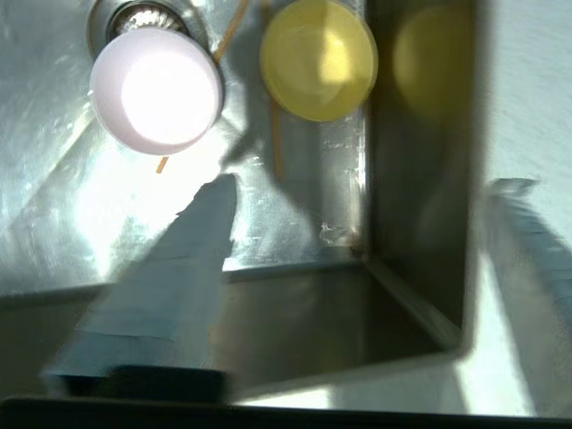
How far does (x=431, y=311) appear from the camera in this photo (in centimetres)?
34.5

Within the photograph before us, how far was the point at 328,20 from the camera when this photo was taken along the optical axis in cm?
39.9

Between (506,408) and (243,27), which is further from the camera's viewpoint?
(243,27)

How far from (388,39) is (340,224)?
0.710 ft

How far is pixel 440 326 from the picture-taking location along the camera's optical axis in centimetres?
32.7

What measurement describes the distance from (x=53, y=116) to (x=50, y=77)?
0.04m

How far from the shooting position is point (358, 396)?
0.29 meters

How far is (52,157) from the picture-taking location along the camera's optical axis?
42.1cm

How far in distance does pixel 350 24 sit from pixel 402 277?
0.27 meters

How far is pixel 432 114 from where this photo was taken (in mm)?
325

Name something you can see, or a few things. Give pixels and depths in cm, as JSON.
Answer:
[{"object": "pink bowl", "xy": [155, 89], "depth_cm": 41.1}]

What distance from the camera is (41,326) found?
39.6cm

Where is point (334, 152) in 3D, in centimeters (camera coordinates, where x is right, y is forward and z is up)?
(6.0, 46.1, 7.5)

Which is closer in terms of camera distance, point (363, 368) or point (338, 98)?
point (363, 368)

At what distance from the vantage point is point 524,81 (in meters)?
0.26

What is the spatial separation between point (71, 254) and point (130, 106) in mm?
176

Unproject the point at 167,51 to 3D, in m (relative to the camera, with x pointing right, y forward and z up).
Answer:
(-0.116, 0.391, 0.161)

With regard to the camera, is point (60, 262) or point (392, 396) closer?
point (392, 396)
